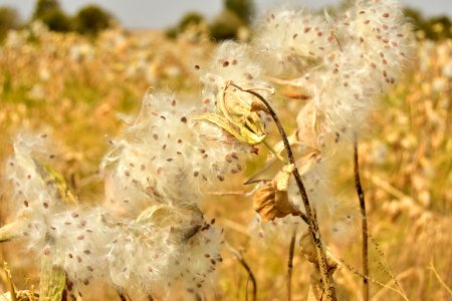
Quick one: depth of the dried seed pod husk at 236,116? Give it in meters.
1.21
What's the distance from my viewpoint to the spot at pixel 28,193? Give it in meters.
1.36
Does the spot at pixel 285,11 or the spot at pixel 149,258 sit farther from the camera?
spot at pixel 285,11
i need the depth for the spot at pixel 166,238
Give it in meters.
1.25
Measure the straight-line distance from the spot at pixel 149,258 to the dried seed pod husk at 236,116. Give it in meters.
0.17
